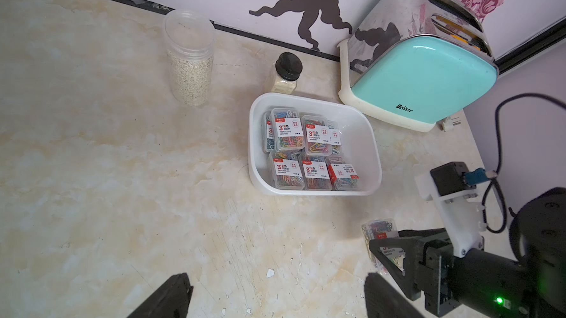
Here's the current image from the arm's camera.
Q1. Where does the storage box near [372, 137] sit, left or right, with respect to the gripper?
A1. Right, no doubt.

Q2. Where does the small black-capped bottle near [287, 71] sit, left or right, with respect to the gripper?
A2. Right, no doubt.

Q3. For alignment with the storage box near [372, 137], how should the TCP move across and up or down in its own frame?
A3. Move the gripper 19.2 cm right and 5.0 cm down.

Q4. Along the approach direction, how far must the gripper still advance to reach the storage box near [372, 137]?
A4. The storage box near [372, 137] is 32.7 cm ahead.

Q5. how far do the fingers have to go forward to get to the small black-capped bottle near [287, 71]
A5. Close to 29.6 cm.

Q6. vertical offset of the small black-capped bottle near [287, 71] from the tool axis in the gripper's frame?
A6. Move the gripper 6.2 cm up.

